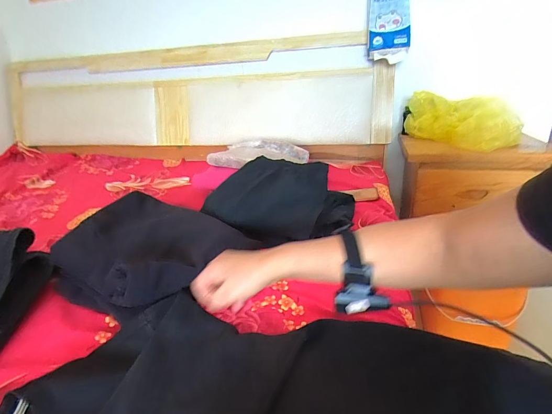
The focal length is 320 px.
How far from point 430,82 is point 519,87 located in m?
0.490

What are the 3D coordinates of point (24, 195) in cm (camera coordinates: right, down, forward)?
(-92.5, -4.3, 118.8)

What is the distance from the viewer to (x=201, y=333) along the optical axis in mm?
491

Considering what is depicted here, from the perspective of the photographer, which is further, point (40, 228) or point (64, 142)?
point (64, 142)

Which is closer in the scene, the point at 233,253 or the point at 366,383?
the point at 366,383

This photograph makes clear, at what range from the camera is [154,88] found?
133.5 centimetres

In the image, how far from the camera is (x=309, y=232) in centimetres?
70.5

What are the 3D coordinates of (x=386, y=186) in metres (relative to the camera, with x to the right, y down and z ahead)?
(0.341, -0.064, 0.995)

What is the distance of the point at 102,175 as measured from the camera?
136.4cm

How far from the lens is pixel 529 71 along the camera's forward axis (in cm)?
137.0

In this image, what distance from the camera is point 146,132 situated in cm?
143.1

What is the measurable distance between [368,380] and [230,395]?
0.171 meters

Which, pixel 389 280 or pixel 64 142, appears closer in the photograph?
pixel 389 280

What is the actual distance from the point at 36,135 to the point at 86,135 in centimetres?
26.5

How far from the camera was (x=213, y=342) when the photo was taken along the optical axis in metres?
0.479

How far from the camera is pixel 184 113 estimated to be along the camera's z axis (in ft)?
4.462

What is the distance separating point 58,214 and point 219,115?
678 millimetres

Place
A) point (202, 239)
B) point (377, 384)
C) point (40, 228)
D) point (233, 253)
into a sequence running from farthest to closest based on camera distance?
point (40, 228) > point (202, 239) > point (233, 253) > point (377, 384)

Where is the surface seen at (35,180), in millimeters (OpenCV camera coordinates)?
(-982, -110, 1320)

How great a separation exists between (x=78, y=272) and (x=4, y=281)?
0.105m

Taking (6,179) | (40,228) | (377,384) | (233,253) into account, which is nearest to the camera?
(377,384)

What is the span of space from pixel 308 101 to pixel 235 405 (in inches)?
38.65

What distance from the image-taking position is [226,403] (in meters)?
0.395
